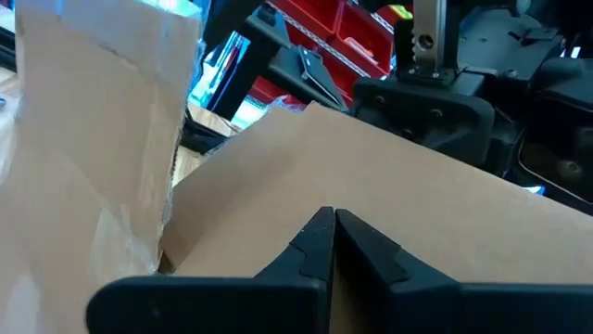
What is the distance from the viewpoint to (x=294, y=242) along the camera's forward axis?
0.247ft

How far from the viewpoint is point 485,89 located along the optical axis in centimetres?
14.2

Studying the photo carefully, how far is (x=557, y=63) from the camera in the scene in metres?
0.136

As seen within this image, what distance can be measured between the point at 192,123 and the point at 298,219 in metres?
0.498

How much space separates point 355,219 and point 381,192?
0.075 feet

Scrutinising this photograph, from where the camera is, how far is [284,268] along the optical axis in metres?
0.063

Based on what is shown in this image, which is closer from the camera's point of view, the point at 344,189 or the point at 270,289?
the point at 270,289

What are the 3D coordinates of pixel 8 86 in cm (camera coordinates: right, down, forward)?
(-39.7, -11.4, 40.7)

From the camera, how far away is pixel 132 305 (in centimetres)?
3.5

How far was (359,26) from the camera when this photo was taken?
5.296 feet

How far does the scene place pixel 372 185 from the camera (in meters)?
0.112

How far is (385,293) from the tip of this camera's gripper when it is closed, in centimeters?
5.6

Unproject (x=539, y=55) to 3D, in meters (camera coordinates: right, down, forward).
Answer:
(0.114, -0.054, 0.141)

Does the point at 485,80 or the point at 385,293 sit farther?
the point at 485,80

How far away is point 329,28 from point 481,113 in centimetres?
155.9

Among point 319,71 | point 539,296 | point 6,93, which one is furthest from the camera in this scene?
point 319,71

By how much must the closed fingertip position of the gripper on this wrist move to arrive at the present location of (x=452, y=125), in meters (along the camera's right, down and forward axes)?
(0.058, -0.039, 0.024)

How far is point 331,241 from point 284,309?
4.2 cm

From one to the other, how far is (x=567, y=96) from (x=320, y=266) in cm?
13.6

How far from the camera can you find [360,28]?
1618 mm

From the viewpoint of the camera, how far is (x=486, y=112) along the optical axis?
12.5 centimetres

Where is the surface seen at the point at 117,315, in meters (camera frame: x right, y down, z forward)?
(-0.022, 0.018, 0.036)

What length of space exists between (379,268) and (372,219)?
0.045m

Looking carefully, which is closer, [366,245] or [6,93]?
[366,245]

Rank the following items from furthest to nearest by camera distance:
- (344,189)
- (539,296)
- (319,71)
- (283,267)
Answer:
(319,71)
(344,189)
(283,267)
(539,296)

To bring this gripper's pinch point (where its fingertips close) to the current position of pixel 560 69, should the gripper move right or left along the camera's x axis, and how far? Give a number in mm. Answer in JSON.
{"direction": "right", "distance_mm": 108}

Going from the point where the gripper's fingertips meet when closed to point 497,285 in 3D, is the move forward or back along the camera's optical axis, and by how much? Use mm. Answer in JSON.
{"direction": "back", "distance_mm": 74}
